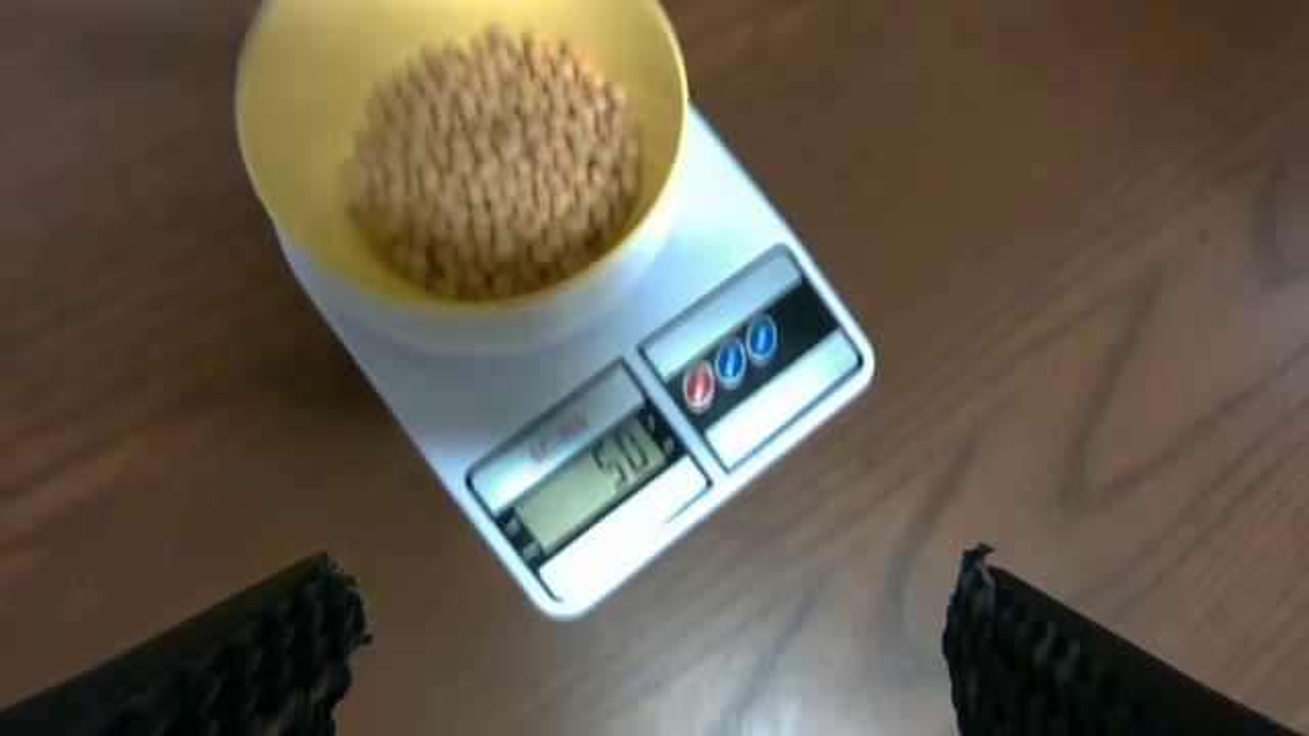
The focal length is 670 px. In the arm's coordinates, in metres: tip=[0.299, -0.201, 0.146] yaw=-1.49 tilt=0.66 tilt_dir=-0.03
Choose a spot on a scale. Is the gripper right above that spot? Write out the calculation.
Scale: pixel (410, 401)
Going straight down, the gripper lands at: (620, 546)
Error right in the picture ≈ -0.072 m
Error up in the picture ≈ 0.047 m
Picture right, in the arm's axes = (cos(yaw), sin(yaw)) = (cos(-1.49), sin(-1.49)) = (0.081, -0.997)
Picture up, in the arm's axes = (-sin(yaw), cos(yaw)) = (0.997, 0.081)
Move = error right * picture right + error up * picture up = -0.072 * (0.081, -0.997) + 0.047 * (0.997, 0.081) = (0.041, 0.076) m
Target = tip + move = (0.299, -0.201) + (0.041, 0.076) = (0.340, -0.125) m
Distance to move = sqrt(0.041^2 + 0.076^2) = 0.086 m
Lined up (within 0.02 m)? 0.086 >= 0.02, so no
